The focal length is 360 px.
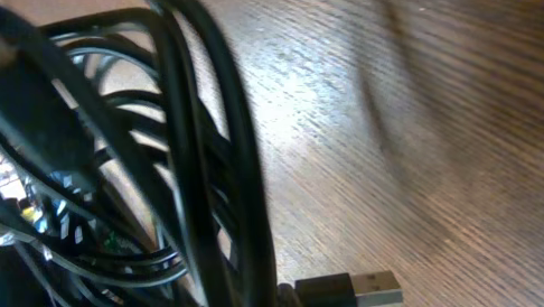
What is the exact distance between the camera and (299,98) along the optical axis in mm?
140

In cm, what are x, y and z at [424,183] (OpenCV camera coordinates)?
(4.6, 0.9, 10.8)

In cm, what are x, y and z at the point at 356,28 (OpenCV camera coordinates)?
(2.6, -3.8, 11.1)

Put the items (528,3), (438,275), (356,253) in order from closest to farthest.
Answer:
(528,3) < (438,275) < (356,253)

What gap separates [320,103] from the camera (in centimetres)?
13.2

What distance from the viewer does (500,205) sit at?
9.2cm

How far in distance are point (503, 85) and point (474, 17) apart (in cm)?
1.7

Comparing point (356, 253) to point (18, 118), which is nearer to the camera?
point (18, 118)

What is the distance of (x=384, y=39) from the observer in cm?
10.5

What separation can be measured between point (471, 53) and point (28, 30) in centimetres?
10.3

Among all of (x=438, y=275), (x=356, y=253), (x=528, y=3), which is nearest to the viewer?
(x=528, y=3)

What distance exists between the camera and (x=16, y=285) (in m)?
0.331

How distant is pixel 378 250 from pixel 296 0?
3.66 inches

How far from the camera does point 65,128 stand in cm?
9.1

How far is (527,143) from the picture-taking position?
8.4 cm

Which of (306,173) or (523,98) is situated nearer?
(523,98)

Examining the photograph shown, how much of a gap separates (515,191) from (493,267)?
0.080 feet

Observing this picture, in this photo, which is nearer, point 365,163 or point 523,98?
point 523,98

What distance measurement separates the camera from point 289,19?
132 millimetres

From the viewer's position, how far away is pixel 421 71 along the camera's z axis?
0.099 meters

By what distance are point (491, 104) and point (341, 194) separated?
62 mm

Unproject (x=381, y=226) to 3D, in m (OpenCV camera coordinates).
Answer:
(0.038, 0.026, 0.127)

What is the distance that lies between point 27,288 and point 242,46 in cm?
32.8
